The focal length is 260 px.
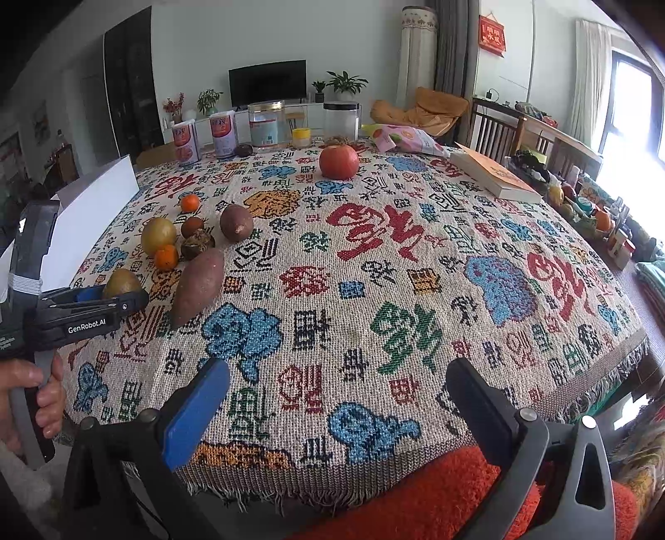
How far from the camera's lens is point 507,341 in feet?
0.632

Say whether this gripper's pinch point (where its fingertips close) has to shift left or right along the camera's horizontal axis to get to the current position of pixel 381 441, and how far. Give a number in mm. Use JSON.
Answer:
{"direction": "right", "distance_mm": 28}

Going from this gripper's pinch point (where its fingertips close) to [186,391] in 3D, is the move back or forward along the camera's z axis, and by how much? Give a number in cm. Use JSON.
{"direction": "back", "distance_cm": 5.5}

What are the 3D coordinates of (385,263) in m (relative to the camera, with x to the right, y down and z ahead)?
(0.051, -0.023, 0.262)

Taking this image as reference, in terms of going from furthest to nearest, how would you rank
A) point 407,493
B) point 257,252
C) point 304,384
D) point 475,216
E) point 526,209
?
point 526,209, point 475,216, point 257,252, point 304,384, point 407,493

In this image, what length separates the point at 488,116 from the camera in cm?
155.7

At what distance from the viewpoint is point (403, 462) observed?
5.15 inches

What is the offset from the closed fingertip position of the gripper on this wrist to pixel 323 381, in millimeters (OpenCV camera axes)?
(-10, 32, 44)

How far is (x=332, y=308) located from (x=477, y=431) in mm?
163

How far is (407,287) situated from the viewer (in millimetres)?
239

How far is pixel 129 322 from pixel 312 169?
0.398m

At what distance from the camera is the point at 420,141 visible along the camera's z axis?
0.525 meters

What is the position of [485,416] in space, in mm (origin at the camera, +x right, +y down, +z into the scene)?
(51, 44, 68)

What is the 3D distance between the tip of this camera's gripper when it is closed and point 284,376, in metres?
0.067

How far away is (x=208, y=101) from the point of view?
6.843 ft

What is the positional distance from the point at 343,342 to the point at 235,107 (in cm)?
313.8

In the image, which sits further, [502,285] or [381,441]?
[502,285]

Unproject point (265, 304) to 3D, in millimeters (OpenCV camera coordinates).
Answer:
(-63, 17, 222)

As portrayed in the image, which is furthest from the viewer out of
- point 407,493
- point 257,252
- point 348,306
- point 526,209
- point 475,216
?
point 526,209

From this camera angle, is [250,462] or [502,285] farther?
[502,285]

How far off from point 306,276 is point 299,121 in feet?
9.002

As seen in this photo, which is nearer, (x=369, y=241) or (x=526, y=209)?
(x=369, y=241)

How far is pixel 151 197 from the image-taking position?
1.345ft

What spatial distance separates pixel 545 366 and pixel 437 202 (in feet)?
0.924

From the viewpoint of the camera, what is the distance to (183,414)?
0.208 feet

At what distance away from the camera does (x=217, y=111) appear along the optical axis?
2.226 metres

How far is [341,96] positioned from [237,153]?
2.506 metres
